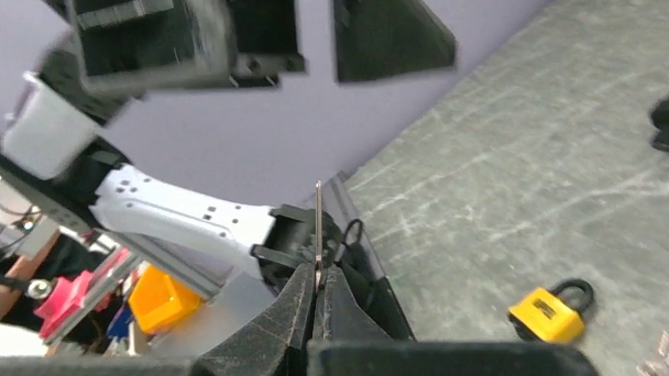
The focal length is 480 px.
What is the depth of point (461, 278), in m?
0.486
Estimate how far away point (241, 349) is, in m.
0.081
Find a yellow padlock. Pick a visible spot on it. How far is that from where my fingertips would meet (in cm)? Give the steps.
Where the fingertips would meet: pixel (322, 276), depth ≈ 14.9 cm
Yellow padlock: pixel (547, 322), depth ≈ 36.4 cm
Ahead = object depth − fingertip depth = 36.4 − 14.9 = 21.5 cm
Right of the fingertips ≈ 16.4 cm
Down from the fingertips ≈ 6.3 cm
Distance = √(ahead² + right² + down²) = √(21.5² + 16.4² + 6.3²) = 27.8 cm
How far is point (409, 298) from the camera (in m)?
0.518
